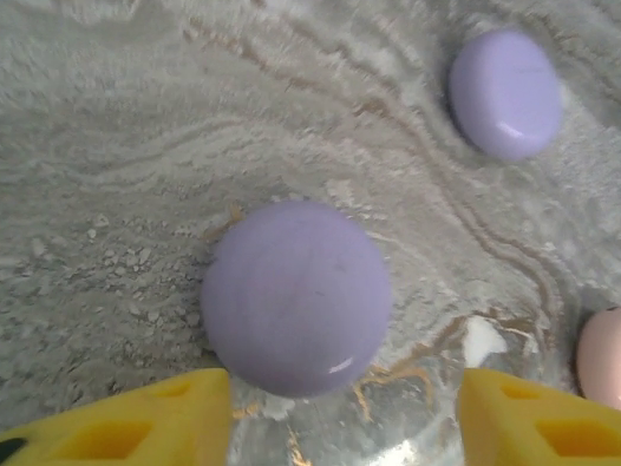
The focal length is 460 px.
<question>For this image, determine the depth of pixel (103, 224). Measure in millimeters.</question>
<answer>Approx. 110 mm.</answer>
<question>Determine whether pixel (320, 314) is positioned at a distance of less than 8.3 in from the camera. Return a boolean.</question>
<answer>True</answer>
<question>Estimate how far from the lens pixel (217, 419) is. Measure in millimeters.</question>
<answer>Approx. 87 mm.</answer>
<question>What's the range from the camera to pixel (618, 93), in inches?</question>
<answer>Approx. 9.3 in.</answer>
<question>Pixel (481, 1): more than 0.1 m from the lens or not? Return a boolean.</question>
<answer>True</answer>
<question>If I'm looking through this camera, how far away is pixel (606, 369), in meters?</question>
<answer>Approx. 0.173 m.</answer>
